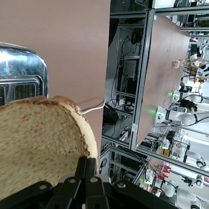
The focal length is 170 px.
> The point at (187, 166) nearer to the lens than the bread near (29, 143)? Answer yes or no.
No
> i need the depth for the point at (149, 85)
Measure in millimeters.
1522 millimeters
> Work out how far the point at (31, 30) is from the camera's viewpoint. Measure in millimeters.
431 millimeters
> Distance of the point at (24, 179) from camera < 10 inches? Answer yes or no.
Yes
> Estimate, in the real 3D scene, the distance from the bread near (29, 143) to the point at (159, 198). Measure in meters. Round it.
0.14 meters
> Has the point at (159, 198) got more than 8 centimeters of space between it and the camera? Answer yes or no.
Yes
